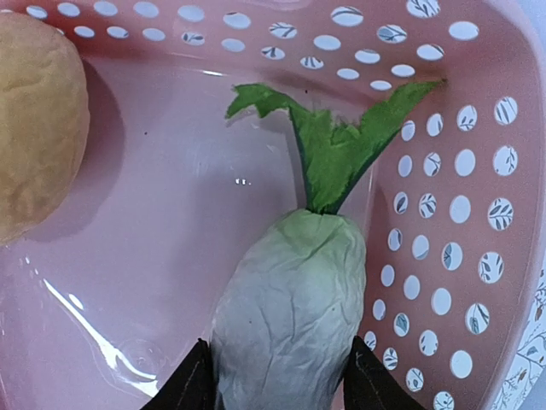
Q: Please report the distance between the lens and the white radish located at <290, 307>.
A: 74 mm
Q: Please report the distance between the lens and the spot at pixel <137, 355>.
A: 109 mm
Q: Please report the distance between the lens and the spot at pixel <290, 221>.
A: 93 mm
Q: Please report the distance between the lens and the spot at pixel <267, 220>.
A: 117 mm
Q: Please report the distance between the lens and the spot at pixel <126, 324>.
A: 108 mm
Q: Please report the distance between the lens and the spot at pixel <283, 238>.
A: 87 mm
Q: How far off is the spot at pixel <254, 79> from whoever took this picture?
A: 111 mm
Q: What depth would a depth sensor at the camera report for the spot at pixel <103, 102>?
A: 102 mm
